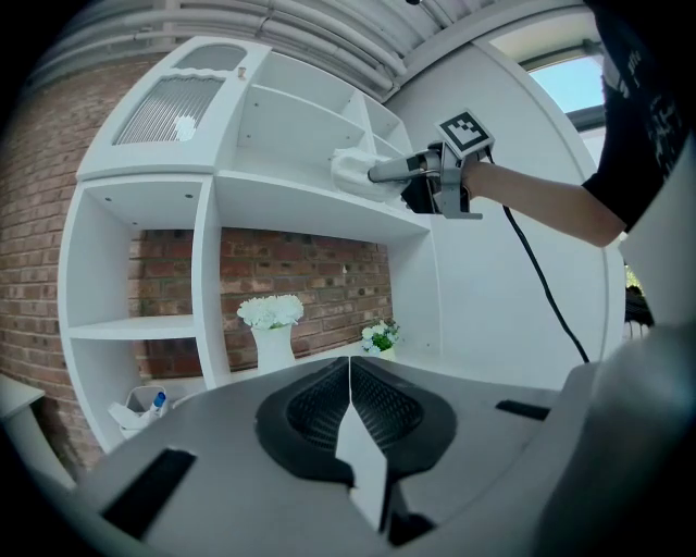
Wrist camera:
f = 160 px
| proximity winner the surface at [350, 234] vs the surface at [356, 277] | The surface at [350, 234] |
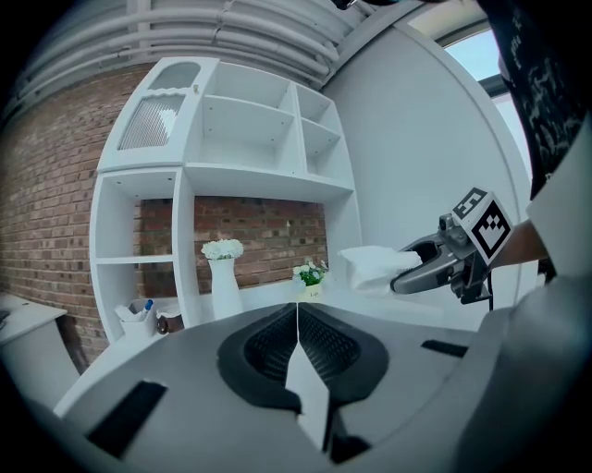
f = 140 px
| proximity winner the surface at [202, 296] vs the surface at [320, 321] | The surface at [320, 321] |
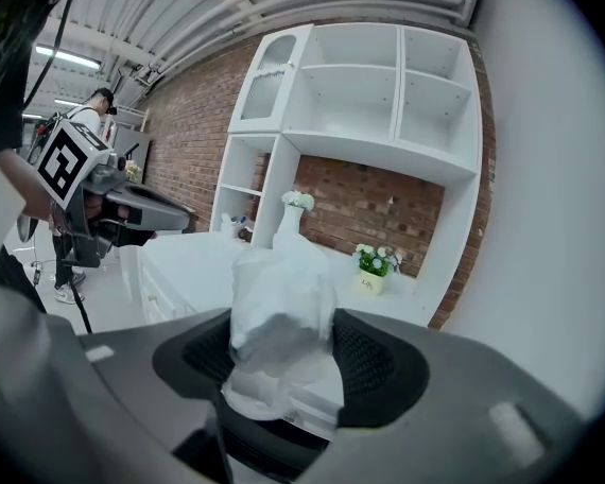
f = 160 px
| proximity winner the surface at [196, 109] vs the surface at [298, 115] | The surface at [298, 115] |
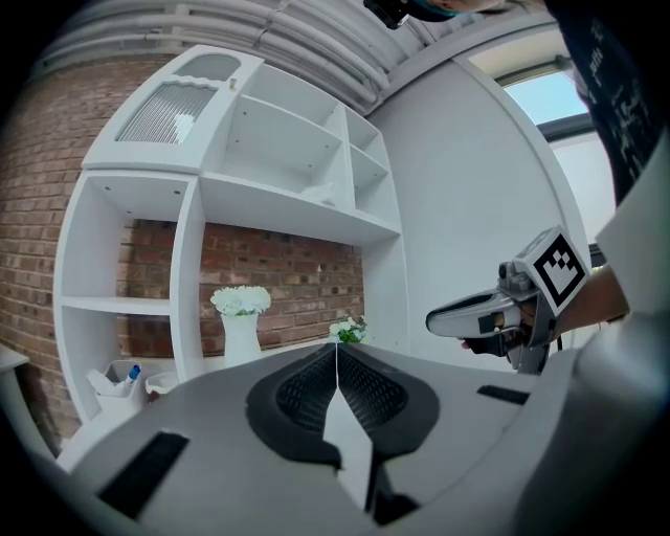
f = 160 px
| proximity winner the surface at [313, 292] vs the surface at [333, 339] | The surface at [333, 339] |
